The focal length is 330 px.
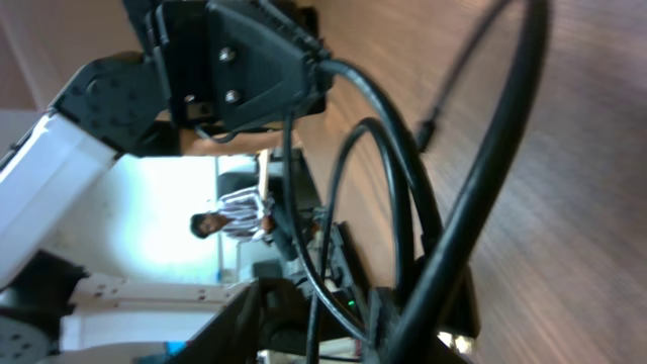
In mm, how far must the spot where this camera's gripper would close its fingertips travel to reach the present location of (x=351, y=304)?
388

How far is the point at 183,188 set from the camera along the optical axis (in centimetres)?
280.7

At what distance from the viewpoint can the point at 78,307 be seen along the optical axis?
31.7cm

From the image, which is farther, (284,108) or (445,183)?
(445,183)

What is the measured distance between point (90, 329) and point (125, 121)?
0.22m

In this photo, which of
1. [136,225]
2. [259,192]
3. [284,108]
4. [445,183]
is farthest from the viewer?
[136,225]

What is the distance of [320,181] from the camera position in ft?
2.22

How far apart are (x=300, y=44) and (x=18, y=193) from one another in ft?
0.84

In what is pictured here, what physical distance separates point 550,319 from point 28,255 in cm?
39.7

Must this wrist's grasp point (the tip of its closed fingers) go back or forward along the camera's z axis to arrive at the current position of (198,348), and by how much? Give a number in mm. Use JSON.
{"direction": "back", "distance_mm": 35}

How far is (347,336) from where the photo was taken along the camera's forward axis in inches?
16.48

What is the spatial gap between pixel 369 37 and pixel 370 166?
0.17m

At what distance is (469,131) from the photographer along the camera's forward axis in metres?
0.27

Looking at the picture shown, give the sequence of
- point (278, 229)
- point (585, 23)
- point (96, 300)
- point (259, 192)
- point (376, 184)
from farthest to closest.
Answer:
point (278, 229), point (259, 192), point (376, 184), point (96, 300), point (585, 23)

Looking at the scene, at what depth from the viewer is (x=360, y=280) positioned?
1.537ft

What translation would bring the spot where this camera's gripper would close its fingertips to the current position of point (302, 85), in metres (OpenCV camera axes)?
(-0.007, -0.073, 0.035)

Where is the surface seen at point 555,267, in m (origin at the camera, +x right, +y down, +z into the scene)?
(0.148, 0.054, 0.204)

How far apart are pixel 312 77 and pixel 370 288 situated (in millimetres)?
393

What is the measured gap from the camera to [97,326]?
0.32 meters

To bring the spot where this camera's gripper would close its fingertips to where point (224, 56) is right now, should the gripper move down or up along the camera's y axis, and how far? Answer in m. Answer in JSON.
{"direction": "up", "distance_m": 0.096}

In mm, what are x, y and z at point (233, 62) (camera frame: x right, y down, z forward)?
(-43, -58, 159)

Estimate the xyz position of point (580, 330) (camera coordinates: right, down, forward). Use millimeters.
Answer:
(153, 88, 191)

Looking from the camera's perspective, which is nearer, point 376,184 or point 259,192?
point 376,184

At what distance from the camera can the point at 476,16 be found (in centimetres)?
25.8

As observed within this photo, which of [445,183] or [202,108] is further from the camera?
[445,183]

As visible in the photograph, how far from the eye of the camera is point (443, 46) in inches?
11.71

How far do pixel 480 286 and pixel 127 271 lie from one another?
3511 millimetres
